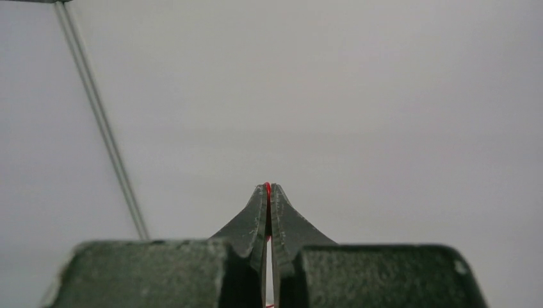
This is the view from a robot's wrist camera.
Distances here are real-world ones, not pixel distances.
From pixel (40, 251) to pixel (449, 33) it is 42.0 inches.
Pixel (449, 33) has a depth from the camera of 15.0 inches.
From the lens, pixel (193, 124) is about 21.3 inches away.
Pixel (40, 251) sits 30.0 inches from the camera.
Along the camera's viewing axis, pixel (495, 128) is 16.1 inches out.
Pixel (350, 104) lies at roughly 17.9 inches from the camera.
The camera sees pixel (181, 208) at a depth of 24.7 inches.
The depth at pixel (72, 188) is 25.9 inches.
